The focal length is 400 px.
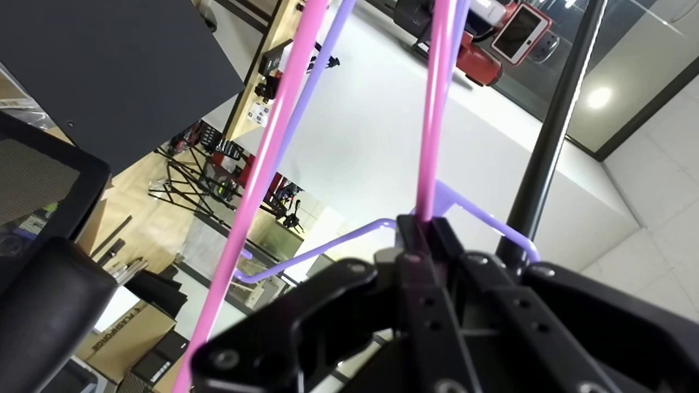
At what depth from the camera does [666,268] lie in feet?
5.912

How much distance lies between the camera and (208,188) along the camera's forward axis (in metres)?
3.404

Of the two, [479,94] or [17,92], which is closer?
[17,92]

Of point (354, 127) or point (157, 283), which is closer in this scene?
point (354, 127)

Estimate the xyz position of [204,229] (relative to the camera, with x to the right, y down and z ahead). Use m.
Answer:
(-1.572, 0.330, 4.288)

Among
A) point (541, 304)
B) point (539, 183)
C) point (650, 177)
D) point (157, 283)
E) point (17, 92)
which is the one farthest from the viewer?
point (157, 283)

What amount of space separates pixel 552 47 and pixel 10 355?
2435mm

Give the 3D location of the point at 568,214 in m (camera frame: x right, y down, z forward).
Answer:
(1.220, 0.090, 2.249)

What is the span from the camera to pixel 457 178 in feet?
7.617

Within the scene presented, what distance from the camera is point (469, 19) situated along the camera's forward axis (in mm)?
2178

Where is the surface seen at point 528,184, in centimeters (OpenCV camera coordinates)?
(14.3, -1.2, 32.3)

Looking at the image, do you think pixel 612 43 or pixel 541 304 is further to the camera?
pixel 612 43

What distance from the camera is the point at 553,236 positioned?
231.6 centimetres

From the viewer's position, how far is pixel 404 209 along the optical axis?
254.5 cm

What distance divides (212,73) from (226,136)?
0.996 metres

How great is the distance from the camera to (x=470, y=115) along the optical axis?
7.117ft

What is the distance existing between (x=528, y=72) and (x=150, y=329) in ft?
12.486

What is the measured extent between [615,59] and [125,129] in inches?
120.68

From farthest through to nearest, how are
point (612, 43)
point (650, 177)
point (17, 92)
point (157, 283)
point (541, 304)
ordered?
1. point (157, 283)
2. point (612, 43)
3. point (650, 177)
4. point (17, 92)
5. point (541, 304)

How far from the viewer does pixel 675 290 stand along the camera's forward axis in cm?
169.6

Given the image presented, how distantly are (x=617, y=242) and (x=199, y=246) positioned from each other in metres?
3.842

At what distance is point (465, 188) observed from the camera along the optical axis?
2.327 metres

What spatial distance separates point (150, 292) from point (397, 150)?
9.350 ft
